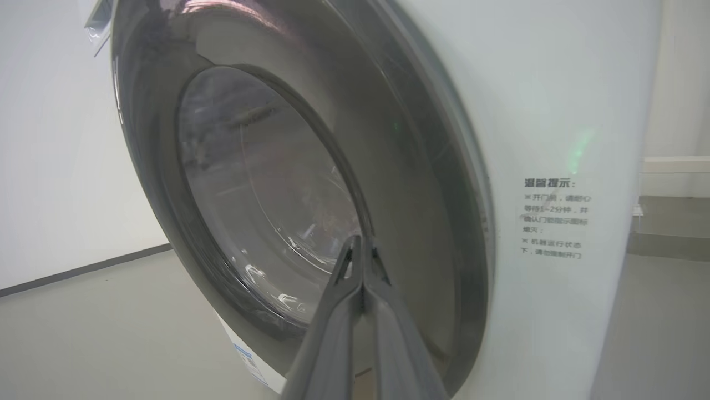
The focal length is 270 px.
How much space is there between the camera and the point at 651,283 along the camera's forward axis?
64.4cm

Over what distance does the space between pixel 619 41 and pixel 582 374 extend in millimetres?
205

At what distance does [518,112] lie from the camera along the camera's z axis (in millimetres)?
140

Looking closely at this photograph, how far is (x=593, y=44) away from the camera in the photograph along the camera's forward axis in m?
0.112

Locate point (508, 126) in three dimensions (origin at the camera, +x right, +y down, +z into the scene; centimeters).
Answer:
(8.4, -5.1, 14.5)

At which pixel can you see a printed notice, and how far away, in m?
(554, 219), 0.152 m

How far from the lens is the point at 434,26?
14.5 centimetres

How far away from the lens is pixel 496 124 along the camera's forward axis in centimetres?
14.8

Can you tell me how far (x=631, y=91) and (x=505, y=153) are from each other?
0.187 ft

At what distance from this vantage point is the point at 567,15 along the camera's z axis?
0.370ft

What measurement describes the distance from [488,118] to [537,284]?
111 millimetres

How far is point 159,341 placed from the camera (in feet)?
3.010

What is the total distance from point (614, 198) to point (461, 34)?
0.115 metres

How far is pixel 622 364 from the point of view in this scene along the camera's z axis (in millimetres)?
500

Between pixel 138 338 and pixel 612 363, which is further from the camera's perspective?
pixel 138 338

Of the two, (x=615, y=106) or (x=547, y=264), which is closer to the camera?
(x=615, y=106)

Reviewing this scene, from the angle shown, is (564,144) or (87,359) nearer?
(564,144)

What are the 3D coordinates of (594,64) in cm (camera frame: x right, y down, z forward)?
(10.8, -6.9, 11.5)
